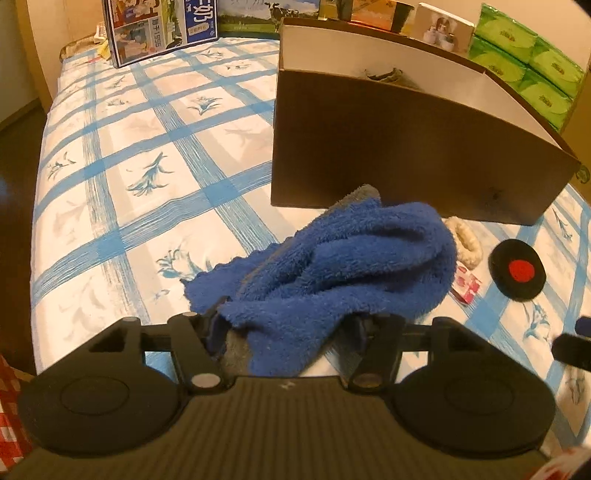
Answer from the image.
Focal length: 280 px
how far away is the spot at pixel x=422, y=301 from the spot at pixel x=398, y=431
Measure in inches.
Roughly 4.0 in.
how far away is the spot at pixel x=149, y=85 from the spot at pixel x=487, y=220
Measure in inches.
Roughly 21.4 in.
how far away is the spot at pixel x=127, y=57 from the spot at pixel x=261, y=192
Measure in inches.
Roughly 21.9 in.
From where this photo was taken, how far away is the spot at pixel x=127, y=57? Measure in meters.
Roughly 0.460 m.
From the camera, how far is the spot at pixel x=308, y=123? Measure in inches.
Roughly 6.6 in.
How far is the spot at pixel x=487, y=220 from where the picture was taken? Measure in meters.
Roughly 0.247 m.
